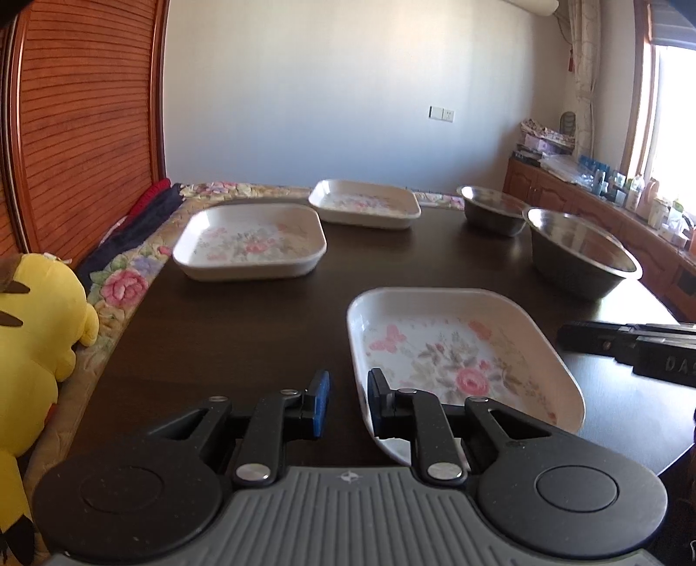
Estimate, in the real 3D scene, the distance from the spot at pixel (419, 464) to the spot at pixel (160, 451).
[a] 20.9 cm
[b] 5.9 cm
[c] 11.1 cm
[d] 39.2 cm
b
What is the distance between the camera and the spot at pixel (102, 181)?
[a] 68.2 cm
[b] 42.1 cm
a
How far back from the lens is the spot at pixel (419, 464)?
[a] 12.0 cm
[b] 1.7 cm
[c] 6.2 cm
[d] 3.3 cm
c
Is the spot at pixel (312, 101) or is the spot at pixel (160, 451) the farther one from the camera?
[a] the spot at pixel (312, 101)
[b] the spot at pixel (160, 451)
a
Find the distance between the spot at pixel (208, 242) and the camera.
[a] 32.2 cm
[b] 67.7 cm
a
